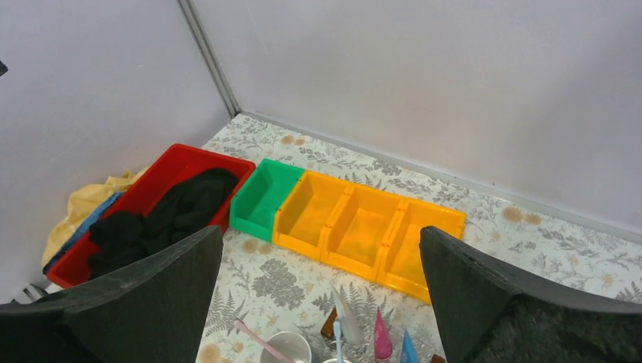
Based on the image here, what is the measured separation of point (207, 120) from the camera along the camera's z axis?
112.0 cm

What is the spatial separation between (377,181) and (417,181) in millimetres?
97

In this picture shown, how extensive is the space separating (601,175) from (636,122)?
12.5cm

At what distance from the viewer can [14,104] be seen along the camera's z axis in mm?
701

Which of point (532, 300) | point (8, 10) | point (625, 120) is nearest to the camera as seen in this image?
point (532, 300)

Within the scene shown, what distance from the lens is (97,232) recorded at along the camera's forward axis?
0.800 m

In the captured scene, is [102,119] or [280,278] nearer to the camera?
[280,278]

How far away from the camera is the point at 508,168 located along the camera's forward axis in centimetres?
73.5

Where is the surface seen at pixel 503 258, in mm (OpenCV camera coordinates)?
(361, 152, 676)

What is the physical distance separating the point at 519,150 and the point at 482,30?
256mm

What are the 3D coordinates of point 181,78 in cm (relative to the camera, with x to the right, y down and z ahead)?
(-39.7, -29.4, 99.2)

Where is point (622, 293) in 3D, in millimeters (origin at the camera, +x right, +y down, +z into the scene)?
(531, 198, 597)

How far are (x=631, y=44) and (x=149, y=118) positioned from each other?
1.016 metres

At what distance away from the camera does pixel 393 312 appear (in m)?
0.645

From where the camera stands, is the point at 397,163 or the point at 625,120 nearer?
the point at 625,120

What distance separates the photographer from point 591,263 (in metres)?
0.640

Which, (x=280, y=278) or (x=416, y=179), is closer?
(x=280, y=278)

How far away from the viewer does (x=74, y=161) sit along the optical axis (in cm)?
82.7

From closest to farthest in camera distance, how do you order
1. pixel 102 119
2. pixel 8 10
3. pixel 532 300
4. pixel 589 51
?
pixel 532 300 → pixel 589 51 → pixel 8 10 → pixel 102 119

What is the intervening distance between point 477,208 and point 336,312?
40.1 centimetres

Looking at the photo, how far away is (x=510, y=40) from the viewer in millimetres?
559

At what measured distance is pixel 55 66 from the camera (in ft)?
2.422

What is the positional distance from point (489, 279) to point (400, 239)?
645 mm
